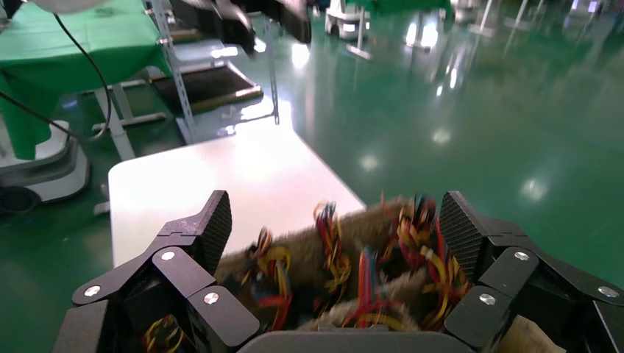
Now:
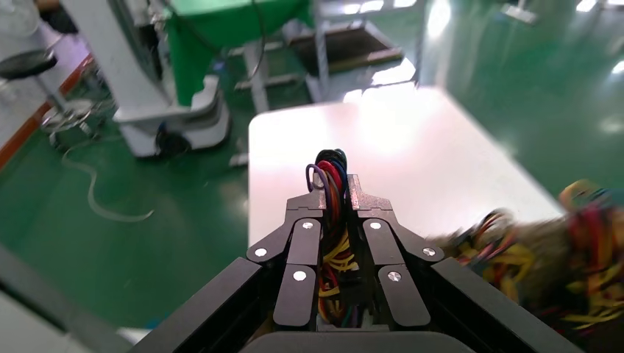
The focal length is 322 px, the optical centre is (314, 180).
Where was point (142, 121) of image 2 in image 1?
out of view
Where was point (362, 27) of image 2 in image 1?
[225, 65]
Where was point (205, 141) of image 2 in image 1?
[59, 192]
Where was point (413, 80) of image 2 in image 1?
[273, 114]
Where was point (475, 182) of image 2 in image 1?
[313, 200]
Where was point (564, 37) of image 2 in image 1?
[391, 71]
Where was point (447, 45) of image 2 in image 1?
[310, 79]
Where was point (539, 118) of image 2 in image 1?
[380, 137]
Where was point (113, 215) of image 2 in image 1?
out of view
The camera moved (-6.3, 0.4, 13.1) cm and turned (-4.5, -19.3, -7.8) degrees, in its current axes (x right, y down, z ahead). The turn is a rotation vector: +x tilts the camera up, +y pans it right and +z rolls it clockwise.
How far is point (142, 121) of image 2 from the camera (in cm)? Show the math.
In image 1: out of view, so can't triangulate
Depth by eye ≈ 182.8 cm
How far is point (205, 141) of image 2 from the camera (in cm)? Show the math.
In image 1: (59, 192)
Lens distortion: small
Corrected for the turn = (59, 192) rotated by (4.5, 19.3, 7.8) degrees = (204, 144)
Shift in y = 144 − 141 = 3 px, too small to triangulate
Depth by eye ≈ 195.8 cm
